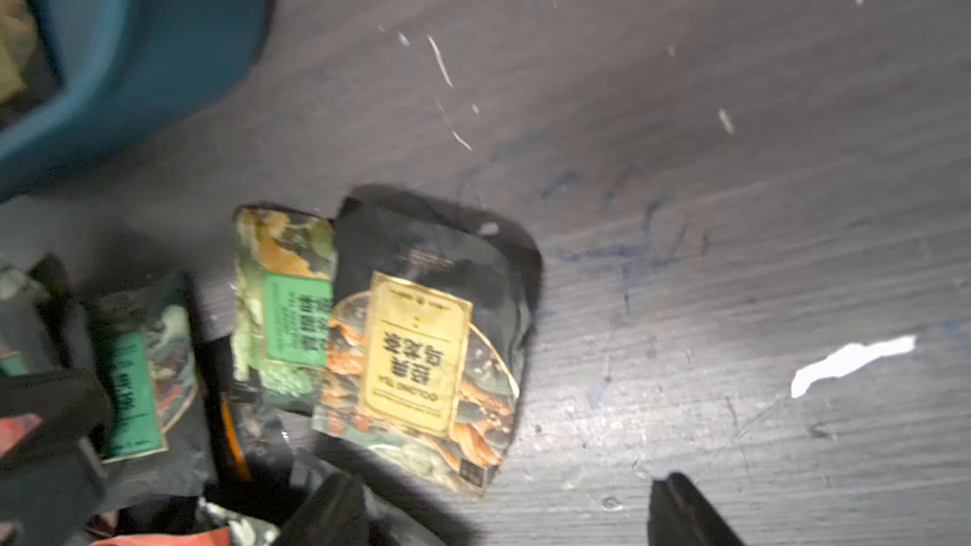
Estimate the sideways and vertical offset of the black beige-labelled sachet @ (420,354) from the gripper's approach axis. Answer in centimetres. The gripper should go 4 cm left and 4 cm down.
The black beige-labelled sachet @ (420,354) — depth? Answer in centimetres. Its depth is about 19 cm.
